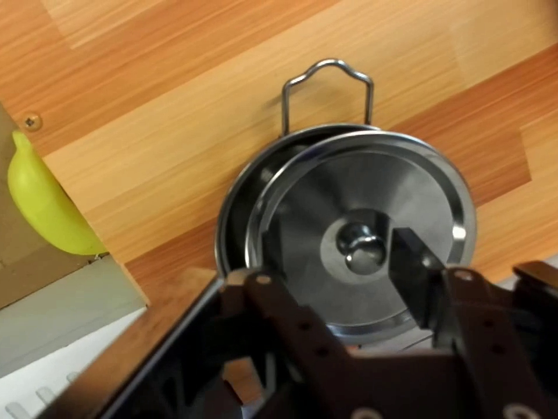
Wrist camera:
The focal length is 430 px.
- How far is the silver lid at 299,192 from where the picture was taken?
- Around 170 mm
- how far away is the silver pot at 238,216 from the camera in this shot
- Around 179 mm
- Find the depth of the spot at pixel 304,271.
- Around 179 mm
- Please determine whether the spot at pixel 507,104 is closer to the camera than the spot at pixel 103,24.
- No
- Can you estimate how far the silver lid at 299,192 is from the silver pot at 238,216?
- Around 28 mm
